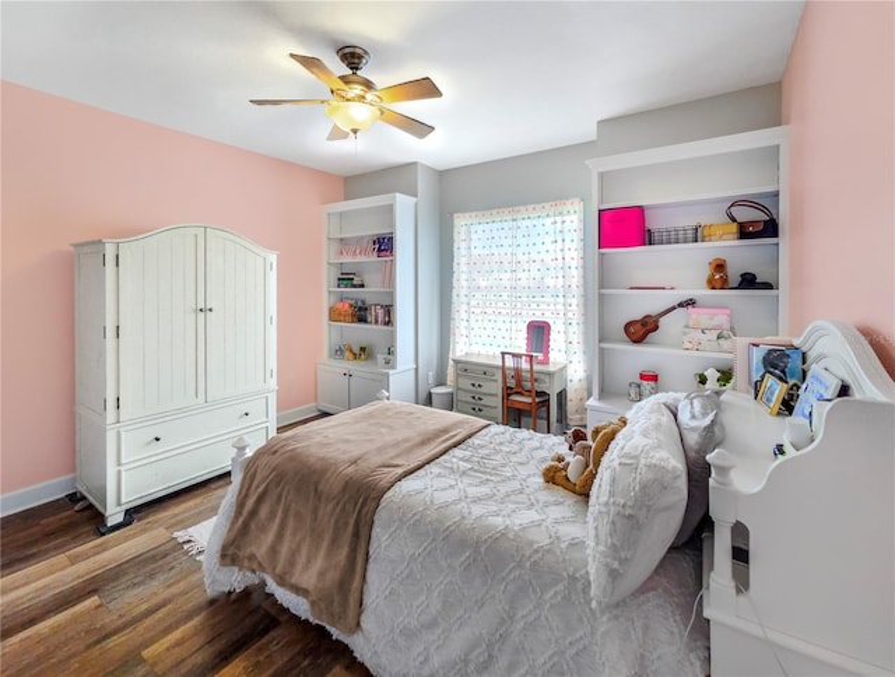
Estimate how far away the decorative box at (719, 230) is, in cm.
269.7
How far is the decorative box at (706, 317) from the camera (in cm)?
291.0
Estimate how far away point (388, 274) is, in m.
4.383
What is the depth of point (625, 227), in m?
3.006
